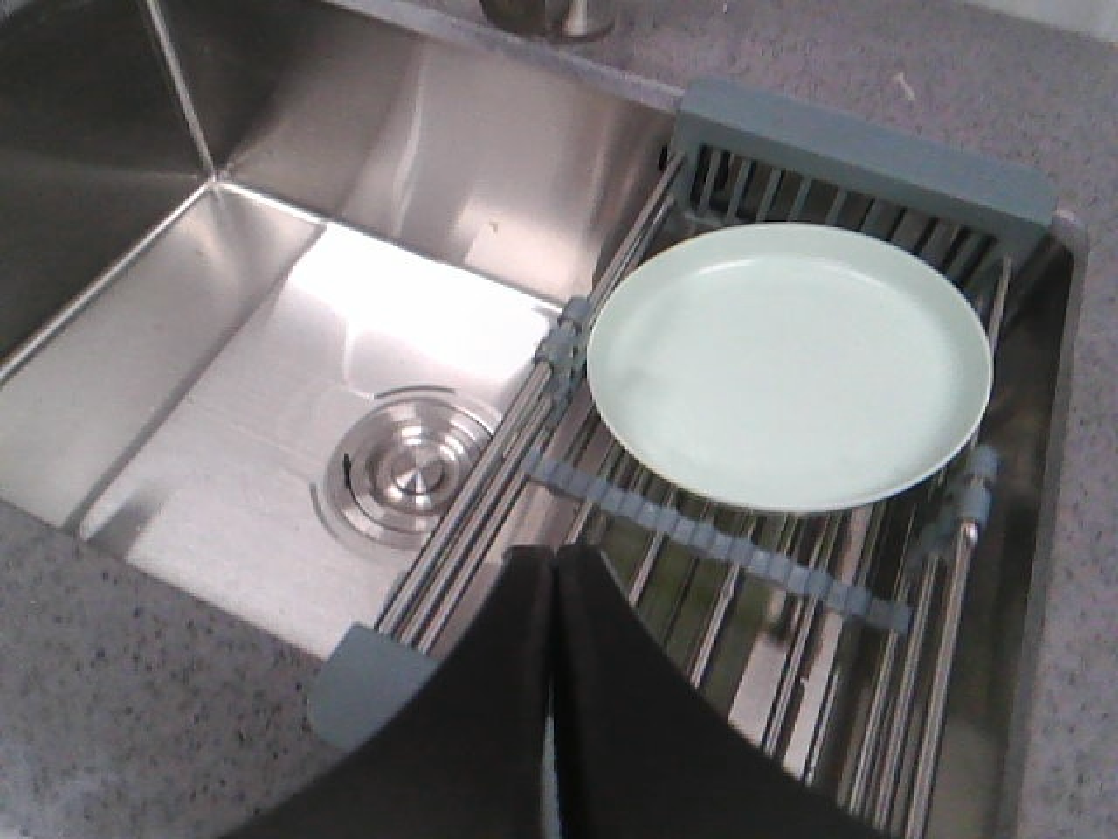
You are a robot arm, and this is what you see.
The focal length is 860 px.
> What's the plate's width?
Approx. 17.8 cm
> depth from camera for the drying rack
Approx. 37.4 cm
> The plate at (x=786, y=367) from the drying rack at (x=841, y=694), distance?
Approx. 15.0 cm
